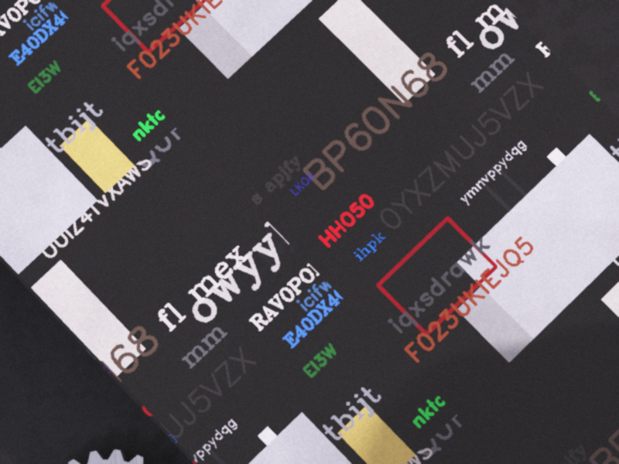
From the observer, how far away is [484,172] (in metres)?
0.552

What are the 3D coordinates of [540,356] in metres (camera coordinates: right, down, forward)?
(0.067, 0.036, 0.543)

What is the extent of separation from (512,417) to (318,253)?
0.074 metres

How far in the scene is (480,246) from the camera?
548mm

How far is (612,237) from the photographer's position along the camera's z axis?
549 millimetres

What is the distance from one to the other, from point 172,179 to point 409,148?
7.1 centimetres

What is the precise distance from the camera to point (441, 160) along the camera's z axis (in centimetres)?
55.3

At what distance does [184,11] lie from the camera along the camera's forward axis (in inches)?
22.12

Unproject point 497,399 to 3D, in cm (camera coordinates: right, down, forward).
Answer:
(5.4, 4.8, 54.1)

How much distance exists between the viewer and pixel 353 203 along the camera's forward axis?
551 millimetres

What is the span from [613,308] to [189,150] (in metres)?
0.133

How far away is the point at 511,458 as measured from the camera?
538 mm

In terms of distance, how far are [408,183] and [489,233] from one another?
1.09 inches

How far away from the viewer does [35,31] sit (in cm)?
56.1

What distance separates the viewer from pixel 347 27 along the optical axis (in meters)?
0.561

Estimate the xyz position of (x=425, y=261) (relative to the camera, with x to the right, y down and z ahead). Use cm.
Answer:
(3.4, 0.8, 54.8)

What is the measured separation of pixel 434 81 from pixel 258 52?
53mm

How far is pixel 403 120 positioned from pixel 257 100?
44mm
